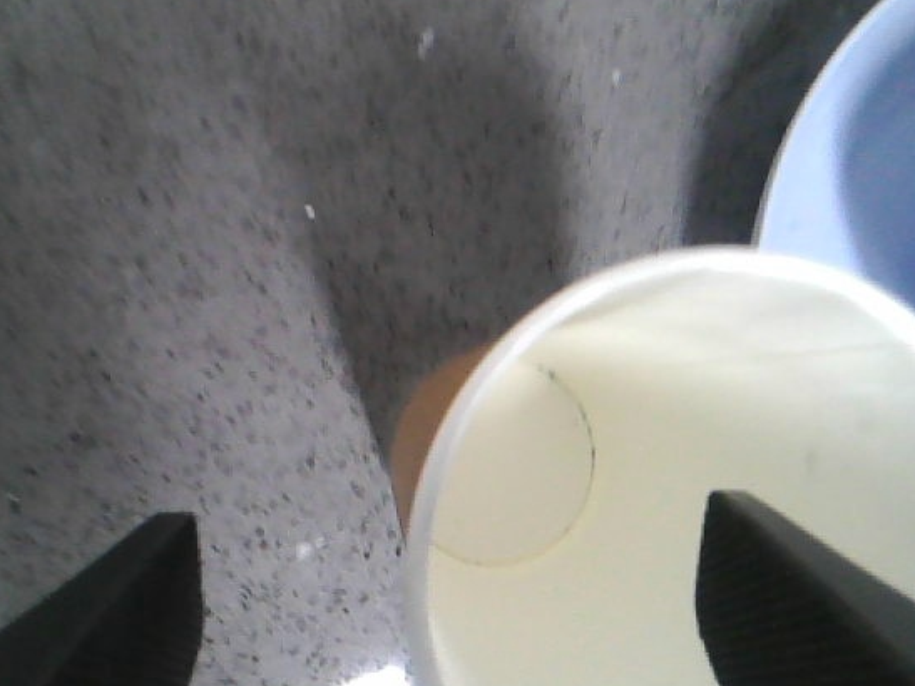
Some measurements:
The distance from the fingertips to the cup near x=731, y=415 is 72 mm.
